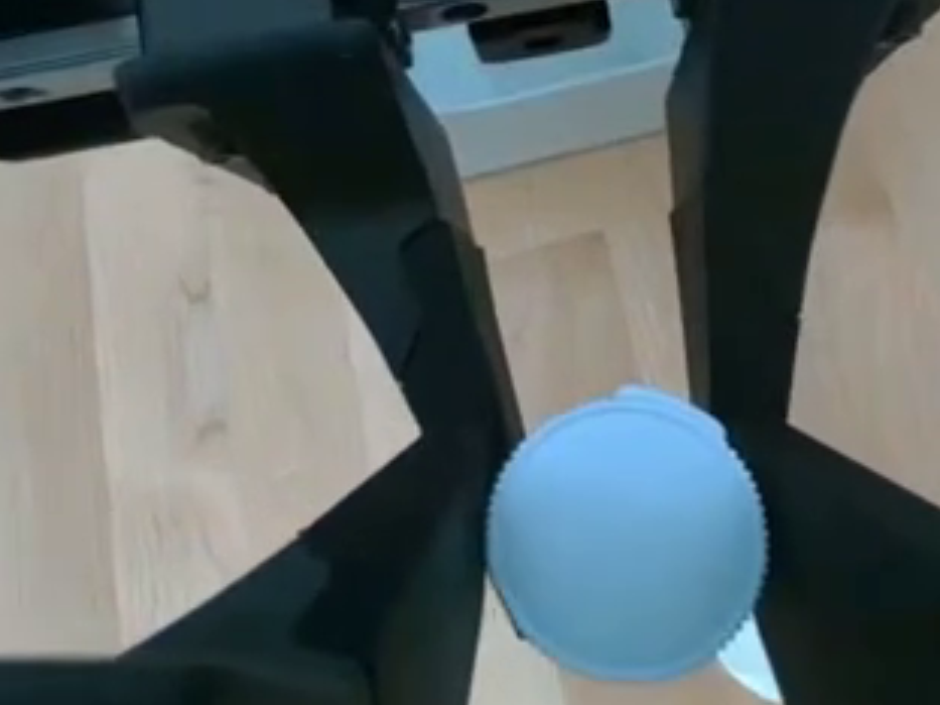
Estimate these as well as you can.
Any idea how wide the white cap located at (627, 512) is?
25 mm
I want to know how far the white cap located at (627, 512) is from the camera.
91 mm
